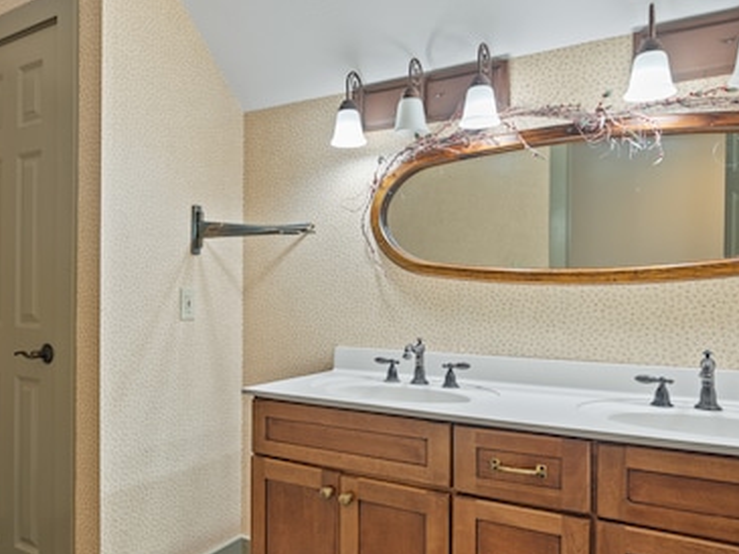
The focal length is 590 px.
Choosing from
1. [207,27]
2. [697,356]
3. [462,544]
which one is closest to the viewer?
[462,544]

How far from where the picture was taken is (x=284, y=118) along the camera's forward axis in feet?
7.98

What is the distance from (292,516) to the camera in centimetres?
166

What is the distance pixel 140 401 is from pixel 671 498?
5.09ft

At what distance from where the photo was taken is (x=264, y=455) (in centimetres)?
171

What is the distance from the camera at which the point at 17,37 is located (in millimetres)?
2054

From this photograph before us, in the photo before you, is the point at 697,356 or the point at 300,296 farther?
the point at 300,296

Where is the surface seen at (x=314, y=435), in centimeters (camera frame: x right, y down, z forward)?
(-16, 45, 164)

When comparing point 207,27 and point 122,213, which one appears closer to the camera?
point 122,213

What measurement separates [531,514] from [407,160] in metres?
1.28

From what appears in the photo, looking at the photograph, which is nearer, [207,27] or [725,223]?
[725,223]

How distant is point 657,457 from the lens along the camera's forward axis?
1.27 metres

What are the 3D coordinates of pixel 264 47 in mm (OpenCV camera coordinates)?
(-410, -869, 2231)

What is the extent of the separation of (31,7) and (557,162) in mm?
1871

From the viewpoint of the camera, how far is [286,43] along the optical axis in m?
2.19

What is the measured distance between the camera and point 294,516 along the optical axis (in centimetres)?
166

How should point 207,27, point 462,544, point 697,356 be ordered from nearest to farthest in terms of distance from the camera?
point 462,544, point 697,356, point 207,27

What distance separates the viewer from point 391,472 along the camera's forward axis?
1522 mm

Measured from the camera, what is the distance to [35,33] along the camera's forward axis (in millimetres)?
2008

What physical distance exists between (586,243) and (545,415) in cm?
68

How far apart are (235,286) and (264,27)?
3.31 ft

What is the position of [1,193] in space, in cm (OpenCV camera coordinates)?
(-139, -32, 208)

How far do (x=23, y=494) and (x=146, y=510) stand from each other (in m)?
0.48
